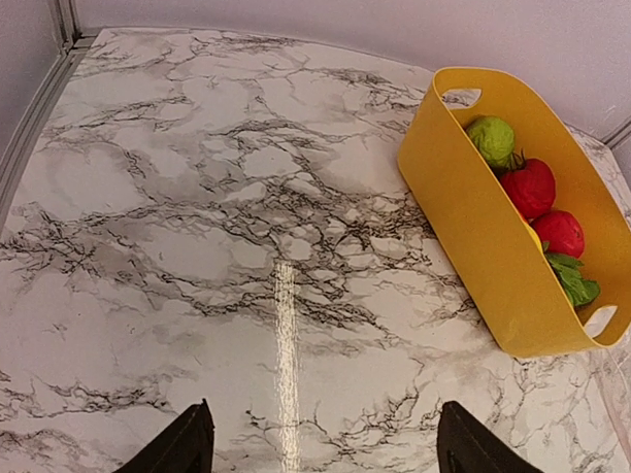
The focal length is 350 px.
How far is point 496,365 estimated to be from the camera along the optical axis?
30.7cm

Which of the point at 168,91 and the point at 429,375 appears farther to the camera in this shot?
the point at 168,91

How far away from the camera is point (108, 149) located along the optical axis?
30.6cm

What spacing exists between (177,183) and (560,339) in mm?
369

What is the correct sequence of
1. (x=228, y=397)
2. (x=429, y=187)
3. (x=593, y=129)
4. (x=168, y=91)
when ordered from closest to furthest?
(x=228, y=397)
(x=429, y=187)
(x=168, y=91)
(x=593, y=129)

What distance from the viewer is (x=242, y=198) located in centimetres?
32.0

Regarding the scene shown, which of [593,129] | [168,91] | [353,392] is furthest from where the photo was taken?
[593,129]

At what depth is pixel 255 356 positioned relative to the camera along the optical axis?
0.854 feet

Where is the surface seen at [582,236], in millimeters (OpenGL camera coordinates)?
(321, 2, -335)

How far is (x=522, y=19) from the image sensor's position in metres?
0.432

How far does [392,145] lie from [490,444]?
37.9cm

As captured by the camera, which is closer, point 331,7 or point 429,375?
point 429,375

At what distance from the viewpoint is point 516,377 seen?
306mm

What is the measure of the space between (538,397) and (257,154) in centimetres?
40.5

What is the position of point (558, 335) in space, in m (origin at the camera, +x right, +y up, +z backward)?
(0.201, -0.081, -0.232)

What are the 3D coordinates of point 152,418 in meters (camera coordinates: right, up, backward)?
(-0.124, -0.136, -0.218)

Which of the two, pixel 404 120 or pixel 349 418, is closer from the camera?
pixel 349 418

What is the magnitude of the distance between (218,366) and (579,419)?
422mm

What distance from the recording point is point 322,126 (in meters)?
0.388

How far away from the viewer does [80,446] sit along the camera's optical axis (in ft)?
0.625

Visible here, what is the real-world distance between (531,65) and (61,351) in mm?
795

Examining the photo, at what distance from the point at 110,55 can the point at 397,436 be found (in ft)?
1.793

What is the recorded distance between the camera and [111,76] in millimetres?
351
